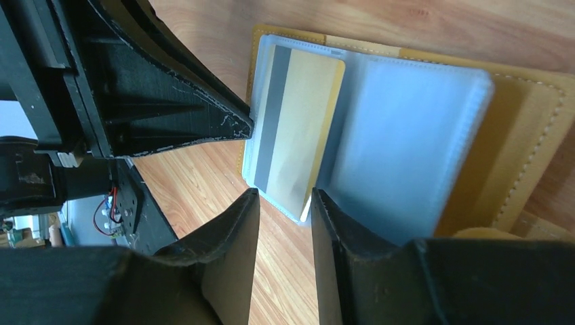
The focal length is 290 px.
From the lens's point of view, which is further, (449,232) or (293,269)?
(293,269)

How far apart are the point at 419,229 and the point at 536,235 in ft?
0.126

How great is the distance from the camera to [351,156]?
0.129m

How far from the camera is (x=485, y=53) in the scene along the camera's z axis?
0.342 ft

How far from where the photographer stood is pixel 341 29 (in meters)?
0.145

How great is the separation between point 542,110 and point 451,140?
1.25 inches

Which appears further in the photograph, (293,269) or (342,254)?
(293,269)

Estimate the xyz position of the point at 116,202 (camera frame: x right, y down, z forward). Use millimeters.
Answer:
(-238, 59, 410)

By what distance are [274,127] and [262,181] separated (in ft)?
0.117

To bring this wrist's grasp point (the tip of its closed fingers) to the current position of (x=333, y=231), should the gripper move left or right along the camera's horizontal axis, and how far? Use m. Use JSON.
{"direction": "right", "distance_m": 0.021}

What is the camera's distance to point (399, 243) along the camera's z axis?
0.373 feet

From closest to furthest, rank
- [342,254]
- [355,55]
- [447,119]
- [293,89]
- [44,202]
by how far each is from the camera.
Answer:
[342,254]
[447,119]
[355,55]
[293,89]
[44,202]

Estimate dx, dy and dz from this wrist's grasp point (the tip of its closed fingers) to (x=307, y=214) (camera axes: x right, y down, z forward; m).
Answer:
(0.018, 0.011, 0.005)

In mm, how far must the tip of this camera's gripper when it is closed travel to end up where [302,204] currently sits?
17

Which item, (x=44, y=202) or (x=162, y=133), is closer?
(x=162, y=133)

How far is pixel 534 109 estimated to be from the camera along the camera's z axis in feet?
0.317

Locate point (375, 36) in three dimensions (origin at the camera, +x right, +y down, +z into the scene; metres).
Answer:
(0.042, -0.057, 0.133)

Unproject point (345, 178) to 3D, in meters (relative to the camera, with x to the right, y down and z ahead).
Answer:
(0.028, 0.008, 0.133)

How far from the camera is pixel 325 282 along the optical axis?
0.091 m

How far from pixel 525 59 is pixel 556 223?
56 millimetres

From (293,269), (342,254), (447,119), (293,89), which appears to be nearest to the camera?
(342,254)

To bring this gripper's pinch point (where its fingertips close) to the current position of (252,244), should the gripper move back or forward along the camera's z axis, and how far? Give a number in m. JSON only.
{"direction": "back", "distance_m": 0.026}

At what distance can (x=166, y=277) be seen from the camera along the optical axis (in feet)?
0.147

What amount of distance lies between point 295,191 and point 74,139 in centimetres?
11.3

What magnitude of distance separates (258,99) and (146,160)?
0.233 meters

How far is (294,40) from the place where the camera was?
0.150m

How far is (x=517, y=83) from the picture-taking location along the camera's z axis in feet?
0.324
